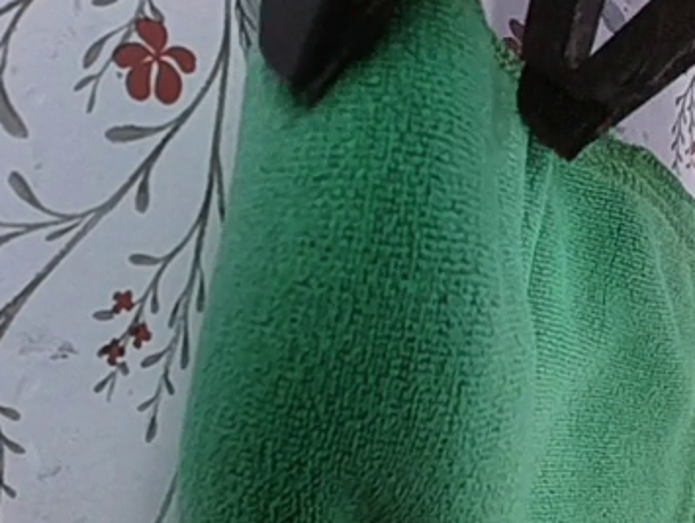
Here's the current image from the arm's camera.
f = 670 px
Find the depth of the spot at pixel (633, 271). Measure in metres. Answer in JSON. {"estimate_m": 0.161}
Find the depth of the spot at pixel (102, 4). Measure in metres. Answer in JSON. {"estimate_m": 0.106}
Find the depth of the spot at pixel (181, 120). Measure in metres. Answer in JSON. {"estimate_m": 0.113}
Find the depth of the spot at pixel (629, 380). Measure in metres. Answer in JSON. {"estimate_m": 0.160}
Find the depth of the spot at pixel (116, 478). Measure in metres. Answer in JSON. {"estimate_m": 0.105}
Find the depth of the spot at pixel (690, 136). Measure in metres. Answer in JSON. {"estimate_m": 0.208}
